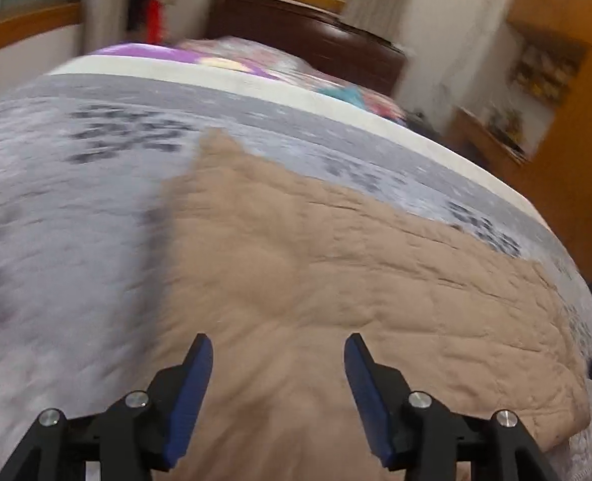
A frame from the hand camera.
depth of the point at (306, 25) ... 214.5 centimeters
farther object (the point at (122, 432) | the point at (537, 285)) ... the point at (537, 285)
nearest to cam (the point at (393, 375)|the point at (393, 50)) ... the point at (393, 375)
the point at (41, 381) camera range ... 11.9 centimeters
sensor-to-point at (108, 318) distance ... 16.4 centimeters
range the point at (537, 285) to the point at (393, 375) ... 44.3 centimeters
